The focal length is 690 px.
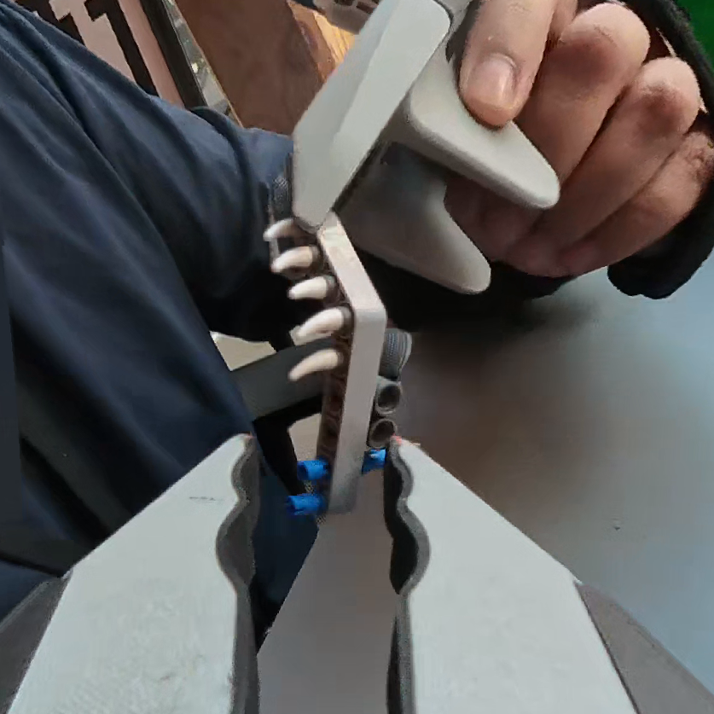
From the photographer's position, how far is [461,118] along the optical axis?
0.182 m

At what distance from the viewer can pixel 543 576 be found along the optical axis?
0.304 feet

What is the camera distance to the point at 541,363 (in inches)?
12.54

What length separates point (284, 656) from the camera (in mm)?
243

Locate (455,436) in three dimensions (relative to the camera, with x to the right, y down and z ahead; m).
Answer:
(0.043, 0.039, 0.305)

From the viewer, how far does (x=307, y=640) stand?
0.802 feet

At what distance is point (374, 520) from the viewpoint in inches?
11.13

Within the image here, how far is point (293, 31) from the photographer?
3.272 feet

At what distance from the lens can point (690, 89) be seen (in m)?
0.211

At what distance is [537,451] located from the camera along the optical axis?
10.72 inches
